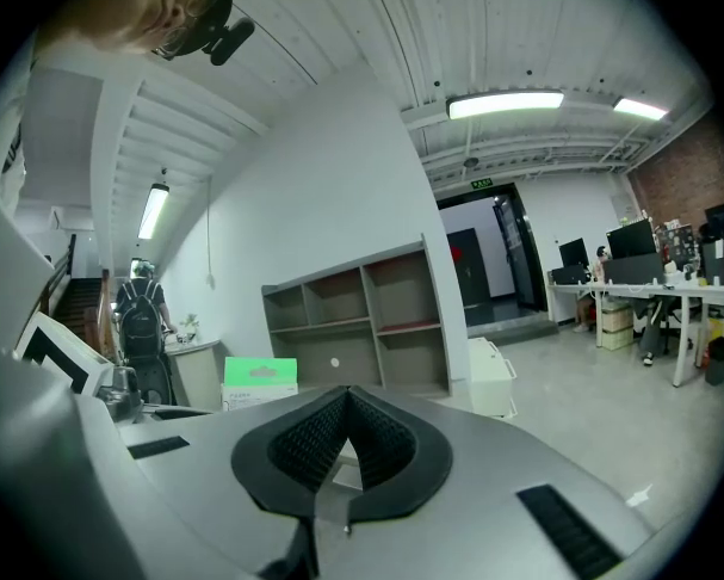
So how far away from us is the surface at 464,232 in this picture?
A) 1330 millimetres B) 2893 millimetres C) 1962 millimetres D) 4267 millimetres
D

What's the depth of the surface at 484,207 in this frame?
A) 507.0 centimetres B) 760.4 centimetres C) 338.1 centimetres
C

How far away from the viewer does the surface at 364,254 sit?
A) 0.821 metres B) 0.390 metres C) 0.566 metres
A

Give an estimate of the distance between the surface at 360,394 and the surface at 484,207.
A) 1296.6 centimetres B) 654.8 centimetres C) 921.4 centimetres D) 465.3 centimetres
D

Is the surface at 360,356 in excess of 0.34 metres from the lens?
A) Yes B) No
A

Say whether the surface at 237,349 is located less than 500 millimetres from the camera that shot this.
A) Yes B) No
B

